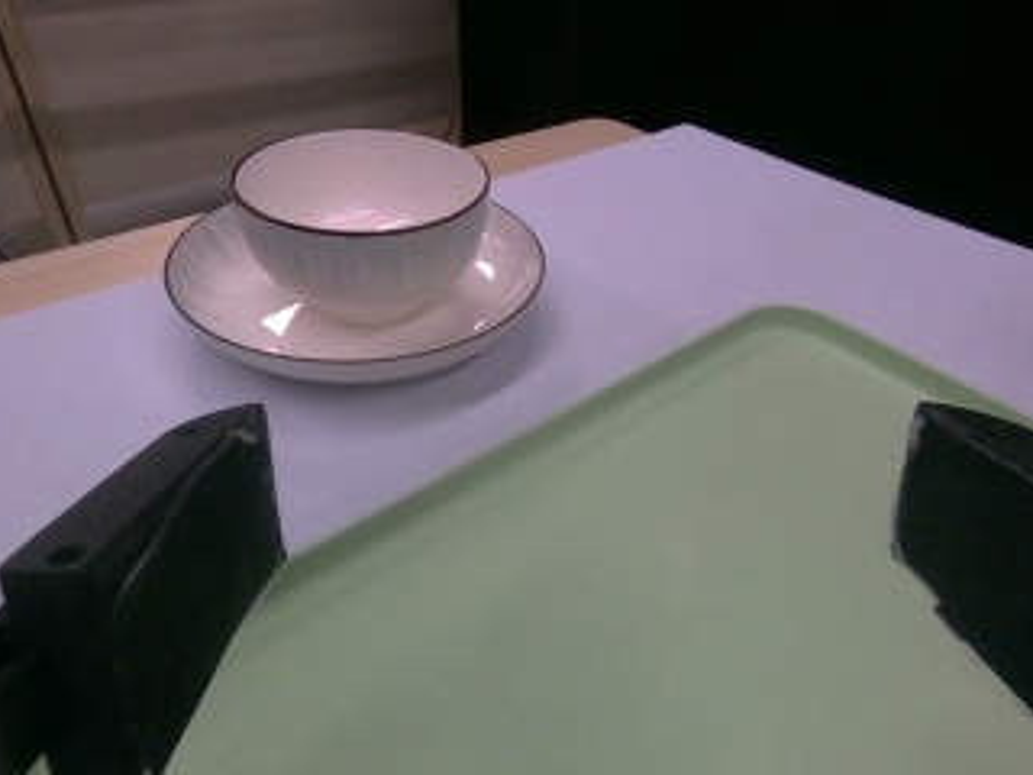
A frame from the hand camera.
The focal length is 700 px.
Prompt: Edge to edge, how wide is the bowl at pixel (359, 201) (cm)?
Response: Looks like 10.0 centimetres.

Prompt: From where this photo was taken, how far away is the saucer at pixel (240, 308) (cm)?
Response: Estimated at 34.0 centimetres.

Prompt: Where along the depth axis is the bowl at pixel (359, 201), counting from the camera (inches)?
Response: 14.2 inches from the camera.

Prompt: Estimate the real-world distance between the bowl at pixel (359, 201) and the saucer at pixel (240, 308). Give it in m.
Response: That's roughly 0.081 metres.

